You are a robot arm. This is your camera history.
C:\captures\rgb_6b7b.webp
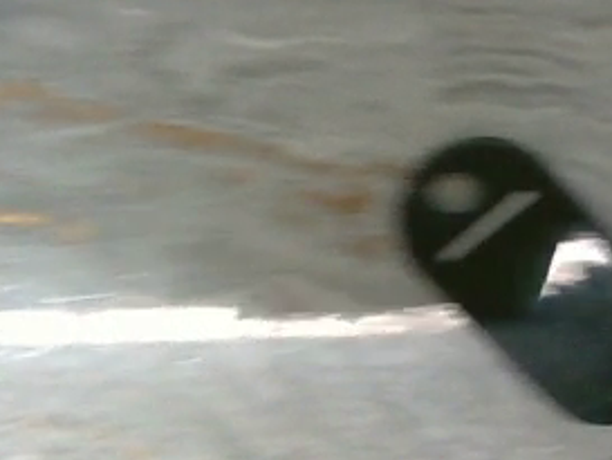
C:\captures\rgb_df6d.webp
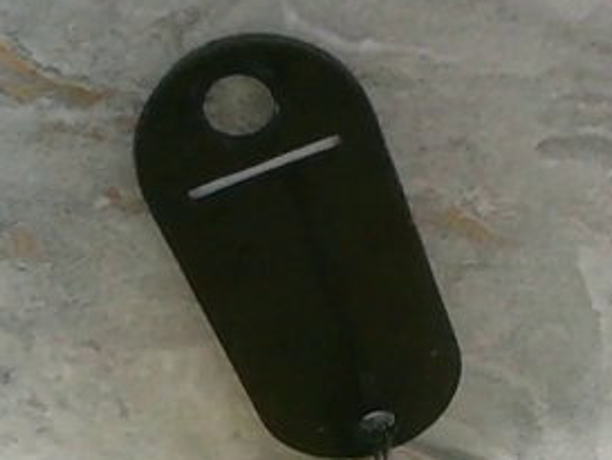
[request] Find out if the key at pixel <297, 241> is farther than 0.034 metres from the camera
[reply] yes
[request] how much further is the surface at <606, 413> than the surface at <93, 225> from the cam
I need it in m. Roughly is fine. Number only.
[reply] 0.02
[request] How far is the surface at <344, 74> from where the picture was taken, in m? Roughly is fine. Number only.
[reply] 0.08
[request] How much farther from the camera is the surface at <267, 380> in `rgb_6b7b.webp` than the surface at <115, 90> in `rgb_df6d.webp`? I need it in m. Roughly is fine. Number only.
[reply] 0.05
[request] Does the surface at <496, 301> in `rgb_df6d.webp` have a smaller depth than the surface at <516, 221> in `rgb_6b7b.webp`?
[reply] yes
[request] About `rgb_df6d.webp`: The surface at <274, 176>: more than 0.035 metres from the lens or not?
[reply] yes
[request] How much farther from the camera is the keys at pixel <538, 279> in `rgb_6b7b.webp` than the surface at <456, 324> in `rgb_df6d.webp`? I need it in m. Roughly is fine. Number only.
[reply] 0.02
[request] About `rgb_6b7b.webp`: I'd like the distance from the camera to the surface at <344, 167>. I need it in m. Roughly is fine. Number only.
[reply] 0.11
